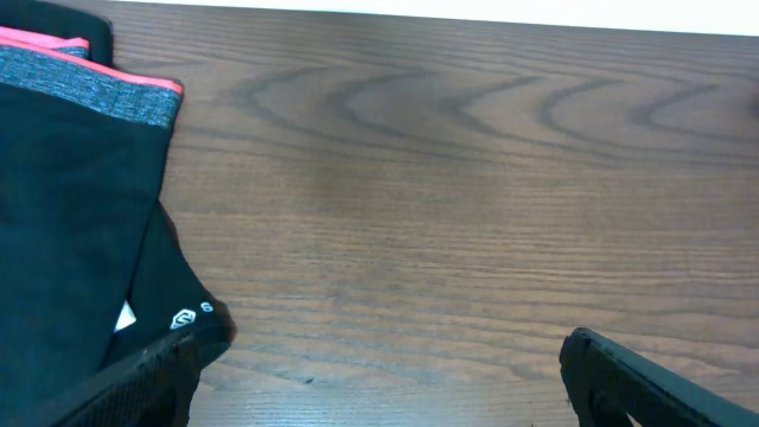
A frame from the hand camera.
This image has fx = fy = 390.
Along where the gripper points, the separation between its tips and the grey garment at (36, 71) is 262 mm.
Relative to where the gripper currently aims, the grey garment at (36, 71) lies 286 mm to the left and 39 mm up.
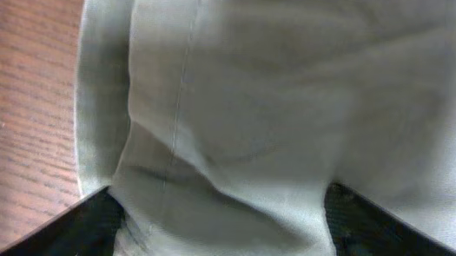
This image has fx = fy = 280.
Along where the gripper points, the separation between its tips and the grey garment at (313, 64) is 25 mm.
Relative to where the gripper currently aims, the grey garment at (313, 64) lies 32 mm to the right and 39 mm up.
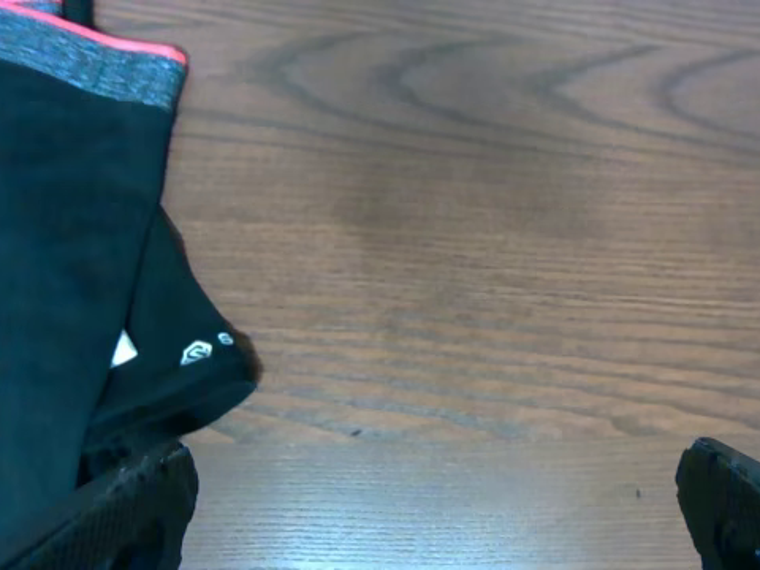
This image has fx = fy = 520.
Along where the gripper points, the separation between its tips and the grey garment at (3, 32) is 287 mm.
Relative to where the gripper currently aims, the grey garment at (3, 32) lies 275 mm to the left and 74 mm up.
